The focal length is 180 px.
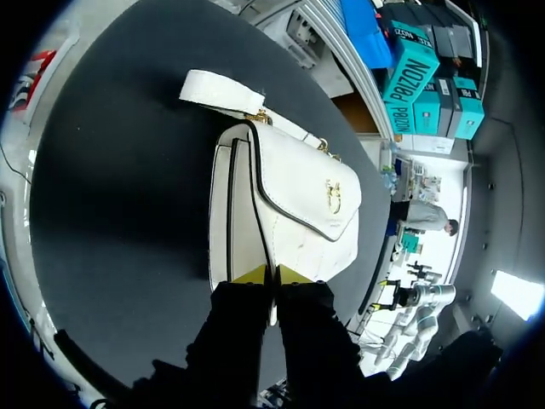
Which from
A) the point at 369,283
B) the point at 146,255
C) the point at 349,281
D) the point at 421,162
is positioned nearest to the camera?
the point at 146,255

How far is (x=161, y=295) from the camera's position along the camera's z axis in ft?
0.388

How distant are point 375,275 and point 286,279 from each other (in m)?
1.430

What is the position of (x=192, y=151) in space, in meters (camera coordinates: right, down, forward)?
(-0.062, -0.040, 0.127)

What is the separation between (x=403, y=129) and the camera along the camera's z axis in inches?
31.55

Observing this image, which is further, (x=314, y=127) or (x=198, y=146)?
(x=314, y=127)

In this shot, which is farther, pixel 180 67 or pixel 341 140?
pixel 341 140

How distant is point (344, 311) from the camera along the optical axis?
547mm

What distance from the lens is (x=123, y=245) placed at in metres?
0.095

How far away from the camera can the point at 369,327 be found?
138.70 inches

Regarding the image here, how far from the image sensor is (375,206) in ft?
1.806

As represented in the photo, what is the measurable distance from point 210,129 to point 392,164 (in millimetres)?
4926

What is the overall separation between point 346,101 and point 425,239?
4.660m

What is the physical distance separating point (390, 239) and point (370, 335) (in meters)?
4.183

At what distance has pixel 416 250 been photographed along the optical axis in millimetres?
3542

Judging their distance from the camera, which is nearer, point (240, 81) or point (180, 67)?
point (180, 67)

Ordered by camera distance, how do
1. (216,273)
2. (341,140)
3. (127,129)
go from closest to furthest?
(127,129)
(216,273)
(341,140)

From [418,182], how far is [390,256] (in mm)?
3947

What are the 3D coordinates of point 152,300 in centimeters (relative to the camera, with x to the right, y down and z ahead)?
(-10.2, 8.3, 11.1)

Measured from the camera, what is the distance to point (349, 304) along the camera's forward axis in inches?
22.69

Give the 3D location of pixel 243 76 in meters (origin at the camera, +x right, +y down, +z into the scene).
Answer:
(-0.028, -0.125, 0.145)

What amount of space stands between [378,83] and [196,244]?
861mm

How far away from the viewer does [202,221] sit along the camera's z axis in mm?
141
